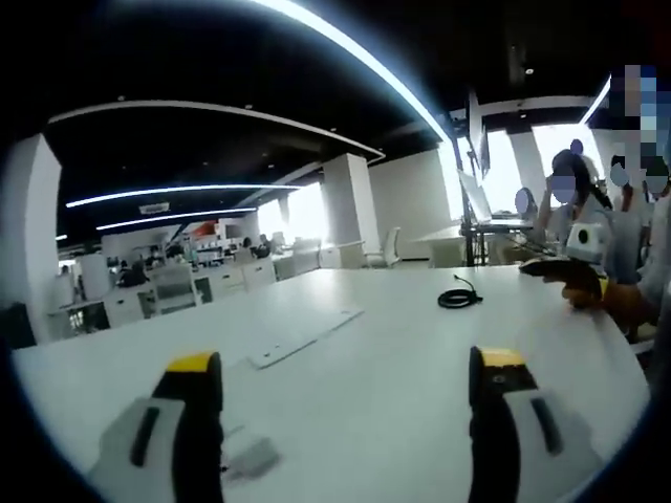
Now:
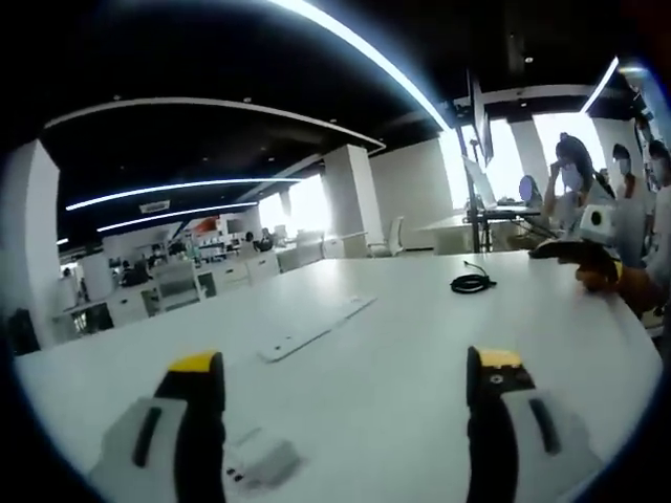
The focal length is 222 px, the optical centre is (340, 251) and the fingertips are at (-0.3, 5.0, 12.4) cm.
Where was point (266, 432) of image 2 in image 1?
[249, 429]
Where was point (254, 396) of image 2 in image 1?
[244, 398]
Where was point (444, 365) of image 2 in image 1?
[432, 376]
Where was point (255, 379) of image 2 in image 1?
[248, 383]
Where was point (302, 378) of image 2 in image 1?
[289, 384]
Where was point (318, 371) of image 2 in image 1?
[304, 377]
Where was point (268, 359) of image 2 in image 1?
[258, 366]
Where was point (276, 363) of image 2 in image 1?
[265, 369]
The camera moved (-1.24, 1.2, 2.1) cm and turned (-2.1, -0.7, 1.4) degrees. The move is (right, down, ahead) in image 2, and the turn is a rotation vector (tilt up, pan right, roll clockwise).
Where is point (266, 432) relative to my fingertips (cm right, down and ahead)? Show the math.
Match in image 1: (249, 429)
Lens distortion: too large to triangulate
Depth ≈ 15.9 cm
Right of the camera ≈ -7.6 cm
Down from the camera ≈ 18.4 cm
Offset = (right, down, depth) - fingertips = (-7.6, 18.4, 15.9) - (-0.3, 5.0, 12.4) = (-7.3, 13.4, 3.5) cm
Would the fingertips close on that exact spot? no
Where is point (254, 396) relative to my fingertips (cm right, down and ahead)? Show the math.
Match in image 1: (244, 398)
Lens distortion: too large to triangulate
Depth ≈ 21.9 cm
Right of the camera ≈ -10.9 cm
Down from the camera ≈ 18.3 cm
Offset = (right, down, depth) - fingertips = (-10.9, 18.3, 21.9) - (-0.3, 5.0, 12.4) = (-10.6, 13.3, 9.5) cm
Would the fingertips close on that exact spot? no
